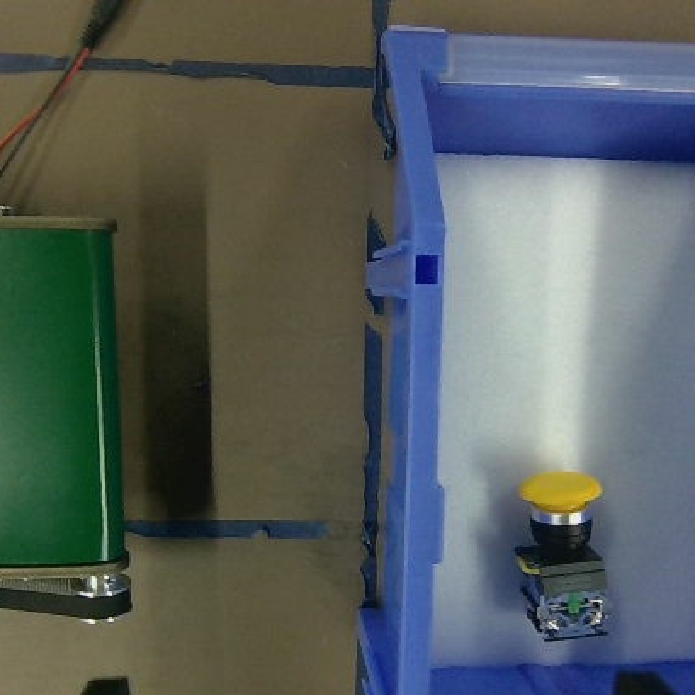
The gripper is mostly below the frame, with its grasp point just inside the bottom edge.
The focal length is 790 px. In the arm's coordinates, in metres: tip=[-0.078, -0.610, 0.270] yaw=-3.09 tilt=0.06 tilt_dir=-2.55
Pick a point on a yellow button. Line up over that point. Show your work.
Yellow button: pixel (561, 491)
Spot straight below the gripper: (308, 472)
Offset right in the picture: about 0.121 m
Offset up in the picture: about -0.003 m
Picture right, in the arm's axes = (cos(yaw), sin(yaw)) = (cos(-3.09), sin(-3.09)) = (-0.999, -0.052)
Picture up, in the arm's axes = (-sin(yaw), cos(yaw)) = (0.052, -0.999)
Move = offset right * picture right + offset up * picture up = 0.121 * (-0.999, -0.052) + (-0.003) * (0.052, -0.999) = (-0.121, -0.003) m
Target = tip + move = (-0.078, -0.610) + (-0.121, -0.003) = (-0.199, -0.613) m
Length of the move = sqrt((-0.121)^2 + (-0.003)^2) = 0.121 m
Lined up to begin with (within 0.02 m)? 0.121 >= 0.02, so no
